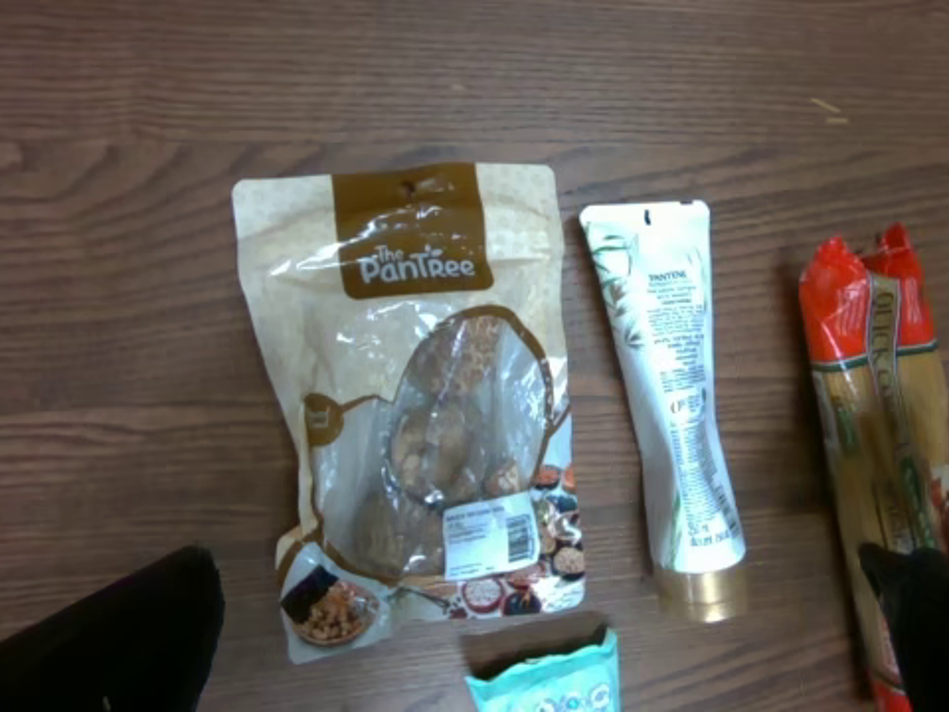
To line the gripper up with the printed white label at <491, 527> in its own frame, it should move 1.1 inches left and 5.5 inches down.
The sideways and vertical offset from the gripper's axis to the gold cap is 2.9 inches right and 6.6 inches down.
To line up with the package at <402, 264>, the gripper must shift left.
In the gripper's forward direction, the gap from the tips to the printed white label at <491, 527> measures 6.9 inches.
